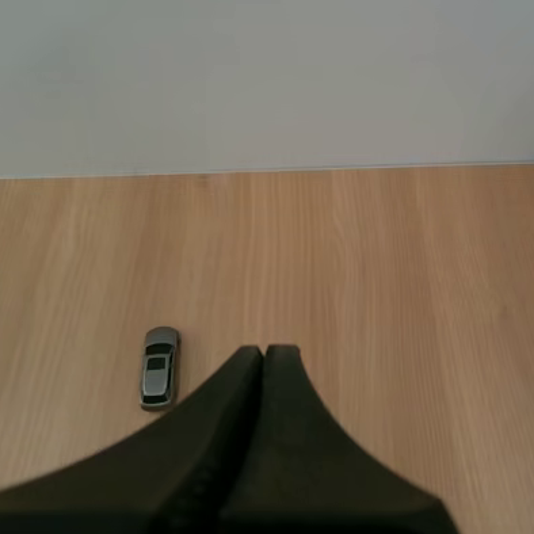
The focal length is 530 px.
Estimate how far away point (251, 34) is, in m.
0.405
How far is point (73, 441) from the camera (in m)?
0.391
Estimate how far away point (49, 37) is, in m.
0.403
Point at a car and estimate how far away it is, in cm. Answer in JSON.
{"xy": [161, 353], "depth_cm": 41.1}
